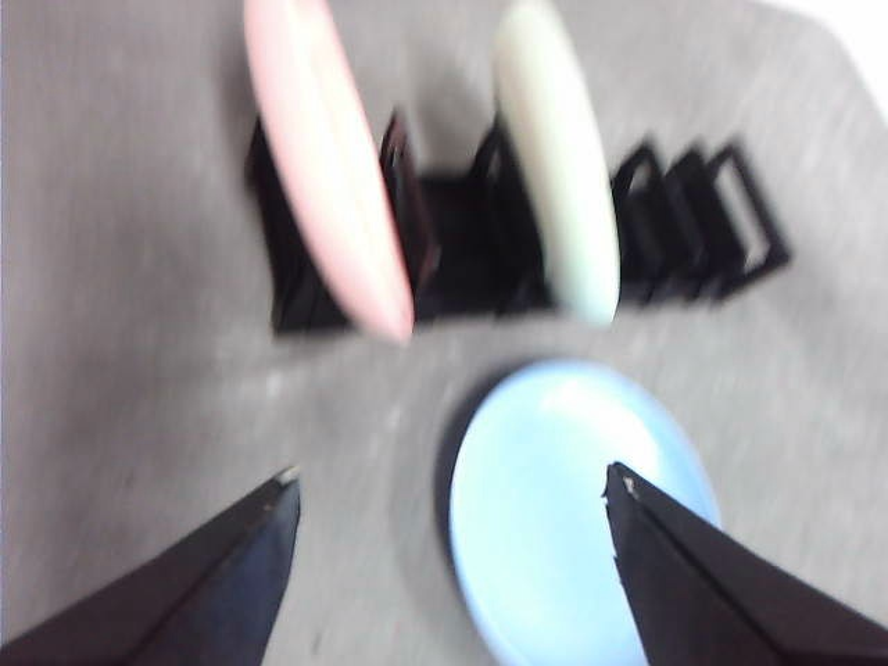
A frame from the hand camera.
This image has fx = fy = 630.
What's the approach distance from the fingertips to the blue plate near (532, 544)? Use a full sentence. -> The blue plate near (532, 544) lies ahead of the gripper tips, along the gripper axis, by 219 millimeters.
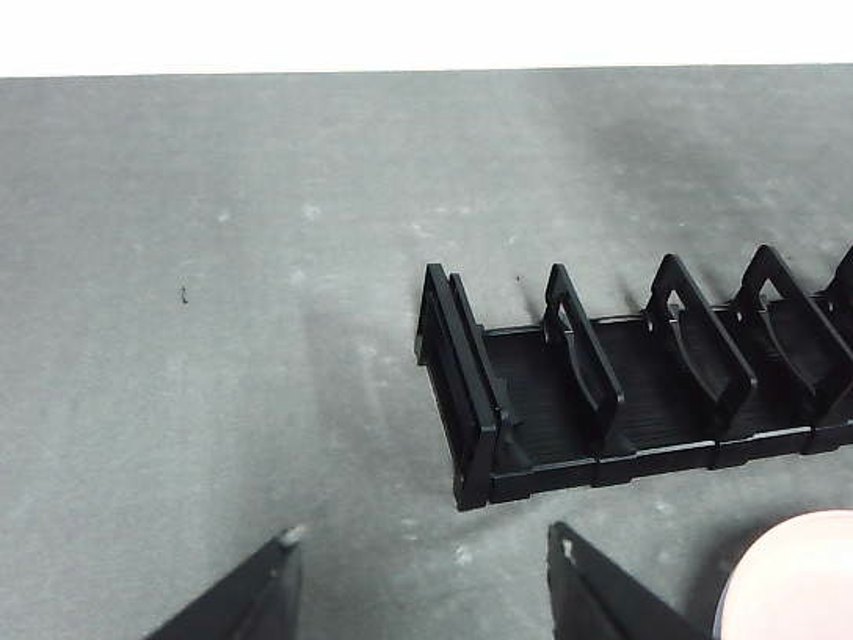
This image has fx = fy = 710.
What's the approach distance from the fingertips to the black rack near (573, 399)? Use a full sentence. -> The black rack near (573, 399) lies ahead of the gripper tips, along the gripper axis, by 312 millimeters.
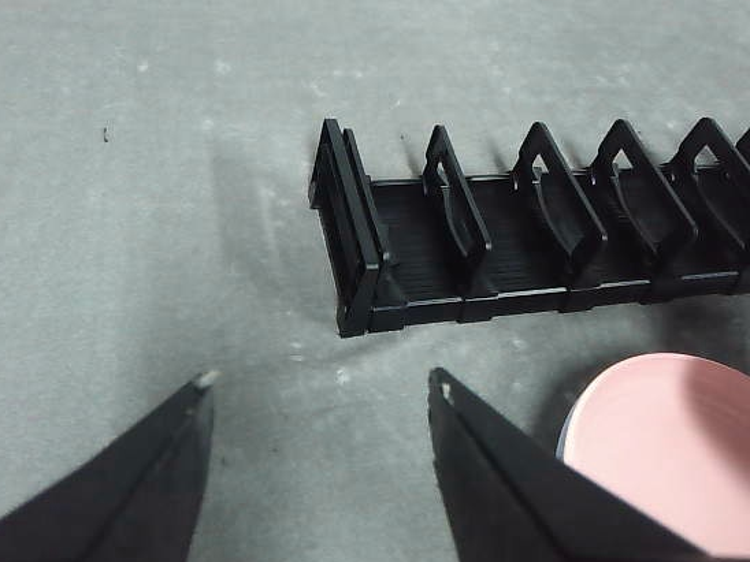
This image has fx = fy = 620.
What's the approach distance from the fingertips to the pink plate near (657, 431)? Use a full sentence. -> The pink plate near (657, 431) lies ahead of the gripper tips, along the gripper axis, by 217 millimeters.
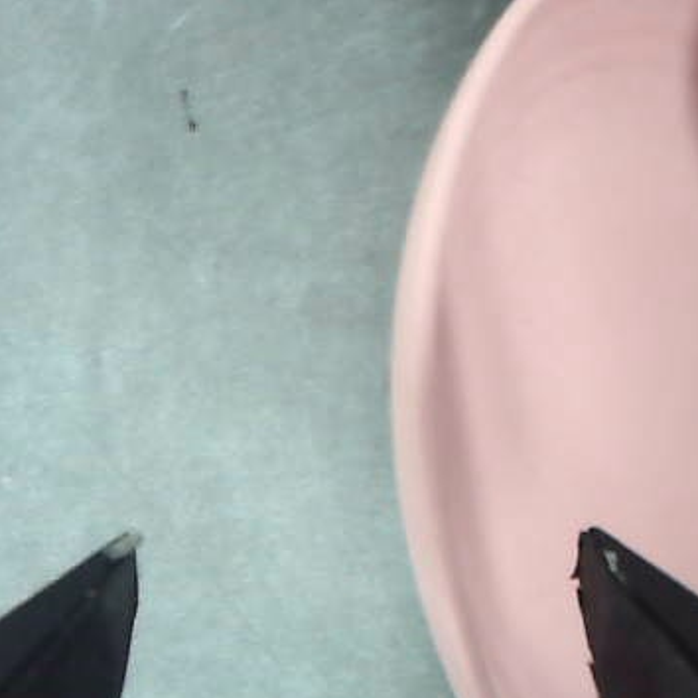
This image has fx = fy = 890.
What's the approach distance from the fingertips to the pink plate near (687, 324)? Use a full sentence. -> The pink plate near (687, 324) lies ahead of the gripper tips, along the gripper axis, by 119 millimeters.
